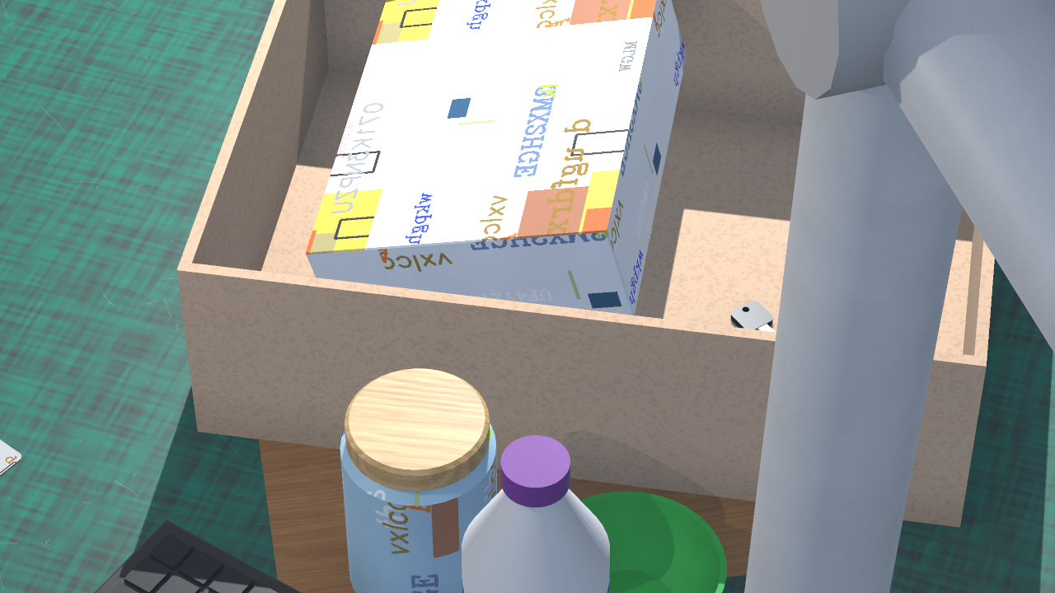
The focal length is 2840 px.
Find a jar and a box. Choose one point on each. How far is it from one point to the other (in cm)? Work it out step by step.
Jar: at (414, 479), depth ≈ 132.3 cm
Box: at (505, 151), depth ≈ 149.0 cm
Difference in the image plane ≈ 16.7 cm
Depth difference = 149.0 - 132.3 = 16.7 cm
Distance = √(difference in the image plane² + depth difference²) = √(16.7² + 16.7²) = 23.6 cm
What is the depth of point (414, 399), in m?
1.352
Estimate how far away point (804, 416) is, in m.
0.884
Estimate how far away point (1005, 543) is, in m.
1.440
